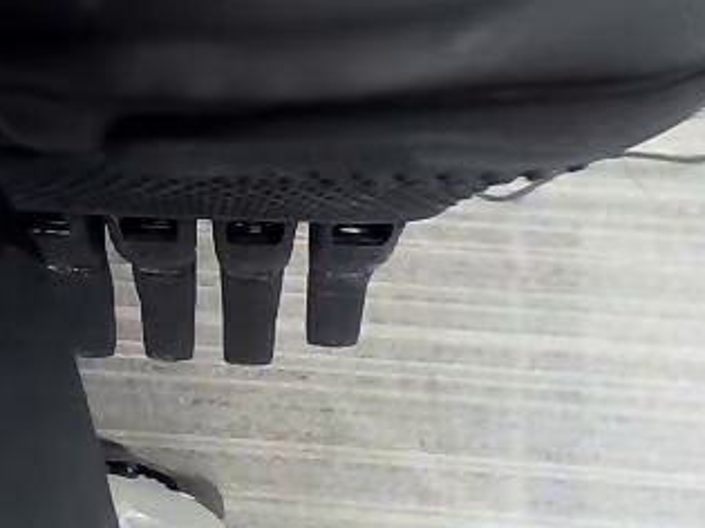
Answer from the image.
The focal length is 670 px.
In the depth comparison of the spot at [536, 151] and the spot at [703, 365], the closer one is the spot at [536, 151].
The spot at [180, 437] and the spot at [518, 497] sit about 296 mm from each other.
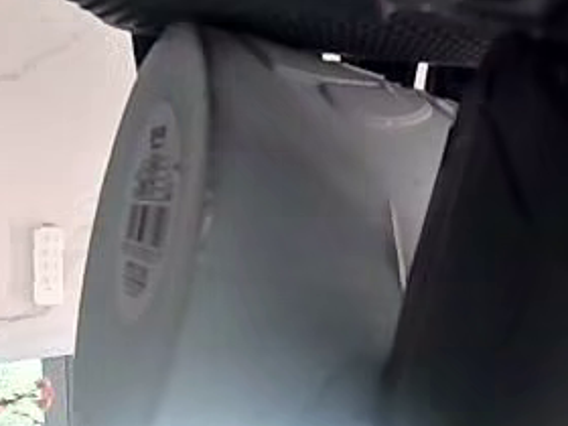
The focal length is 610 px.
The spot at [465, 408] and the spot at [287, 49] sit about 49 mm from each other.
